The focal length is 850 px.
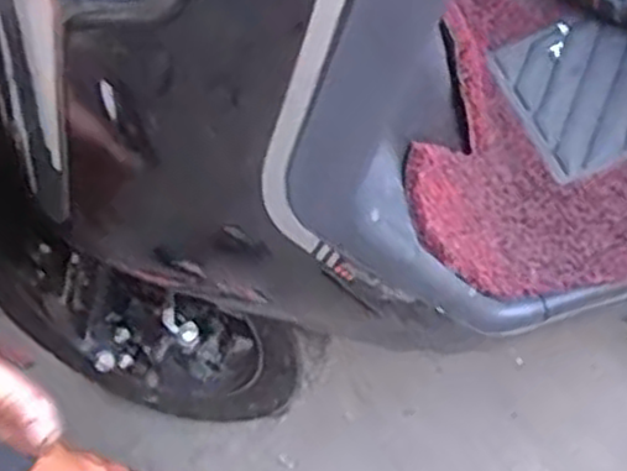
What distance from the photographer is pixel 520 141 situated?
732 millimetres

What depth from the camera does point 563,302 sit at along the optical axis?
2.179 feet

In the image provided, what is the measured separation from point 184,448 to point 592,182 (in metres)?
0.566

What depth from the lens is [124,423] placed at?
101.8 cm

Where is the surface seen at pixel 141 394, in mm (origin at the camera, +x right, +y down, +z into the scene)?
(-185, 178, 973)

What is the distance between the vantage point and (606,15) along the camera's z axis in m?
0.762

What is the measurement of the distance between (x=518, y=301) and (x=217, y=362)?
29.2 centimetres

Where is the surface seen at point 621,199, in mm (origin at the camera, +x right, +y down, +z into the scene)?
(259, -31, 688)

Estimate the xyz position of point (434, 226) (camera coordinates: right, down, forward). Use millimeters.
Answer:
(92, -6, 632)

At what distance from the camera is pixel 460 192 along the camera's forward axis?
671 millimetres

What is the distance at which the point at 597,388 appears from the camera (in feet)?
3.181

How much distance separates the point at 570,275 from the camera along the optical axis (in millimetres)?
663

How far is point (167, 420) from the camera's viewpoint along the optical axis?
1.014 m

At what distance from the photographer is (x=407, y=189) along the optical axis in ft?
2.100
